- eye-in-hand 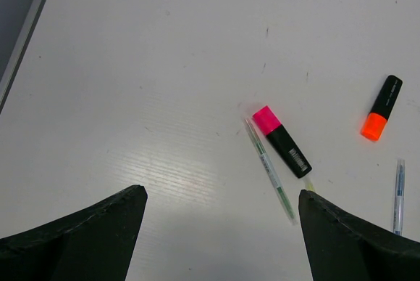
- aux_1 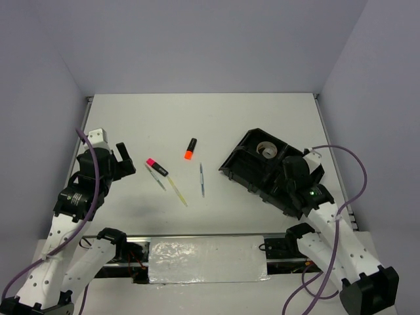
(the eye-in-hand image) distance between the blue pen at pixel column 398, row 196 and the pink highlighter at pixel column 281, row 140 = 19cm.
